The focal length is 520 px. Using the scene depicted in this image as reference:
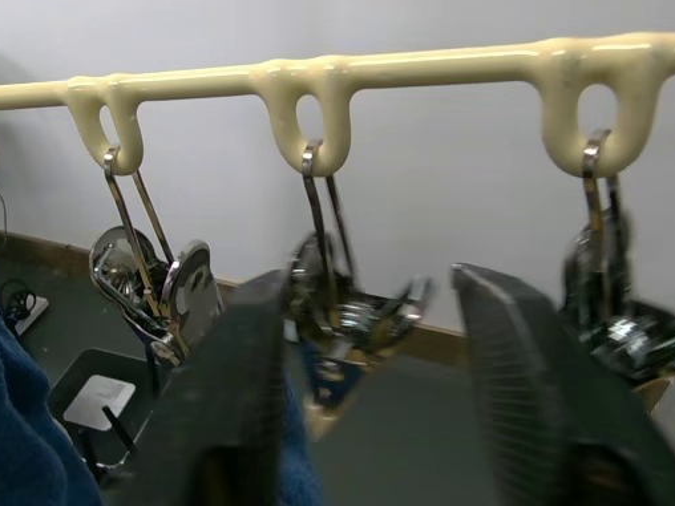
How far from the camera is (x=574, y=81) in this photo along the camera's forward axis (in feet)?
0.36

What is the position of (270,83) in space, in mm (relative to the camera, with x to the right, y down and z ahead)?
(-17, -43, 127)

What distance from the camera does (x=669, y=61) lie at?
0.10 m

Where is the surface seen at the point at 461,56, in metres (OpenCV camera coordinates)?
(0.028, -0.044, 0.114)

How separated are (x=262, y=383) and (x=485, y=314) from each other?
0.04 meters

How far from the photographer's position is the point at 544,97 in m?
0.11

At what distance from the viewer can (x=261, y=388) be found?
2.72 inches

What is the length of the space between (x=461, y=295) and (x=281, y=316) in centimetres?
3.9

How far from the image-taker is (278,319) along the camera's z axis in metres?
0.08

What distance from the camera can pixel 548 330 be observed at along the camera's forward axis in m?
0.08

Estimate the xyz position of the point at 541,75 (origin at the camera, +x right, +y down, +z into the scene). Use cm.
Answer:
(4.4, -3.8, 11.0)

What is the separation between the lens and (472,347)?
9.5cm

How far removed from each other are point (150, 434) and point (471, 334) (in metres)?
0.06

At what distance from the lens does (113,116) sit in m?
0.15

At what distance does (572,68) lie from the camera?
0.354ft

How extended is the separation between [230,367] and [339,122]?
7.9 cm
